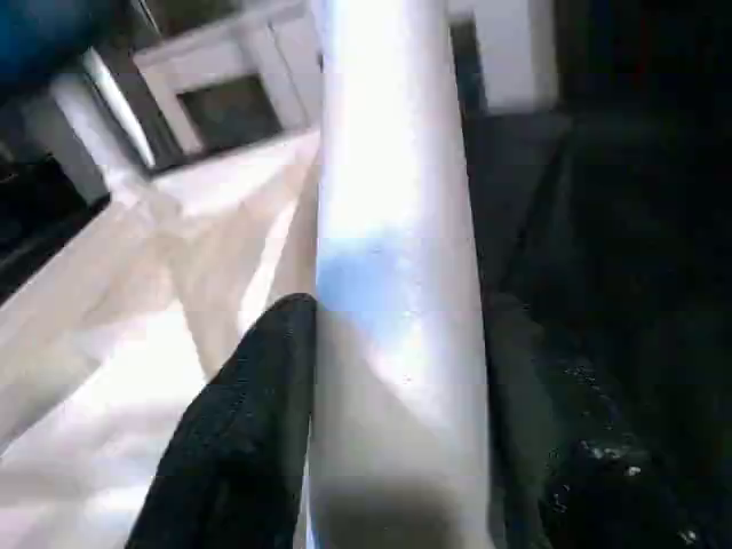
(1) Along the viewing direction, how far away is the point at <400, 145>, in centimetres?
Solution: 10.3 cm
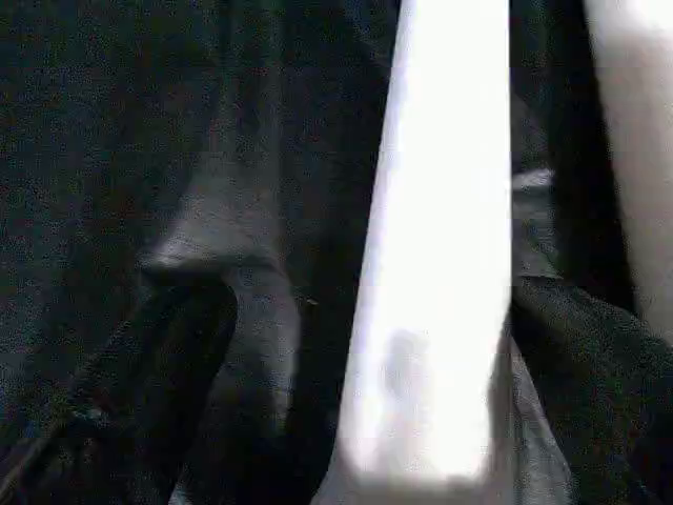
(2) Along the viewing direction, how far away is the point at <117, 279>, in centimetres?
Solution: 15.0 cm
